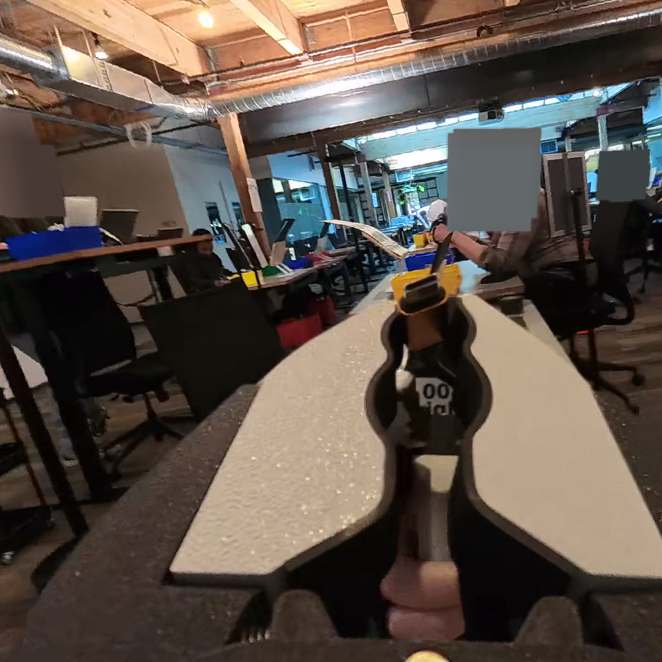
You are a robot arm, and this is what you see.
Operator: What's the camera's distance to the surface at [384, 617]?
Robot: 222 mm
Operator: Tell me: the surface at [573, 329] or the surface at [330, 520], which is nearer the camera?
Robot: the surface at [330, 520]
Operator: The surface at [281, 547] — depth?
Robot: 68 mm
